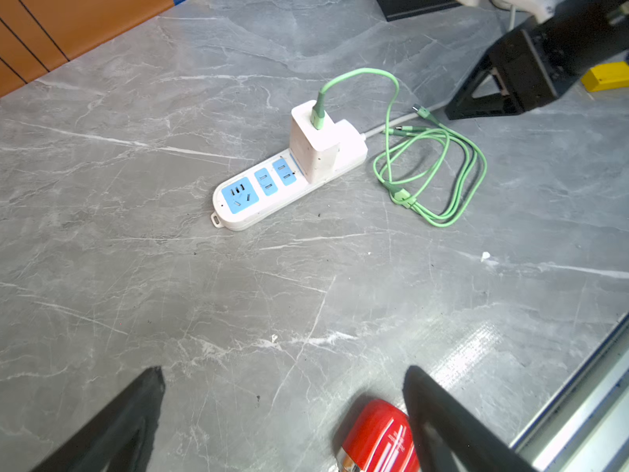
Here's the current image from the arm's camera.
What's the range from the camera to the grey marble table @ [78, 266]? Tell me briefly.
It's 277 mm away.

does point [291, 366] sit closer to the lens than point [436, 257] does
yes

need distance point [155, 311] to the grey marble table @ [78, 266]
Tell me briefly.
I'd say 110 mm.

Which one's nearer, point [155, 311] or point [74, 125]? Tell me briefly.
Point [155, 311] is in front.

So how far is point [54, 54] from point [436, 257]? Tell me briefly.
About 624 mm apart.

